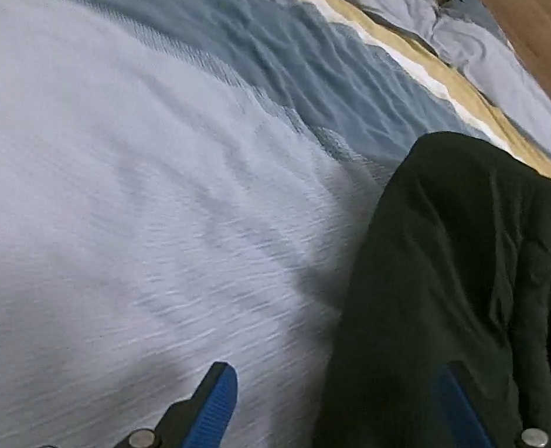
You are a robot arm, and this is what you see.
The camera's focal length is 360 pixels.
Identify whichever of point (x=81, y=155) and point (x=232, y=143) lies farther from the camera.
point (x=232, y=143)
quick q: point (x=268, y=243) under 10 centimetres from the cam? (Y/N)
N
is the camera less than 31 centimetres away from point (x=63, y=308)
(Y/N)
Y
